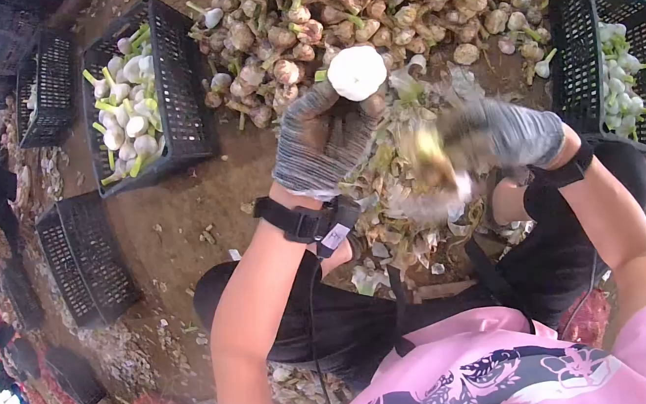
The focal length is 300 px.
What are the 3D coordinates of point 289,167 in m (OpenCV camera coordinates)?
(-0.031, -0.032, 0.278)

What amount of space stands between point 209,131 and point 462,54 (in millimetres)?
665

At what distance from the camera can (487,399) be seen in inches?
7.65

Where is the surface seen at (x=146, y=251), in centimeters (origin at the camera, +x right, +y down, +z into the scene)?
(-61.1, 17.2, 89.7)

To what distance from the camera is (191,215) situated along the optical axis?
0.826 meters

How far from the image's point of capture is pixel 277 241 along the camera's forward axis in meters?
0.292

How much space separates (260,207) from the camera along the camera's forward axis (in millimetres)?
301

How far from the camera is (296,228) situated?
0.293m

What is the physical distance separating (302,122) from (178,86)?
0.558m

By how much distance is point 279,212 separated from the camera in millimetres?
293

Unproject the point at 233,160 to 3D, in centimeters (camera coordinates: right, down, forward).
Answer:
(-24.2, -10.7, 77.8)

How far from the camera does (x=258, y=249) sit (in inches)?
11.44

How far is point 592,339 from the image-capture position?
454 mm

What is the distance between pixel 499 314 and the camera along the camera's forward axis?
372mm
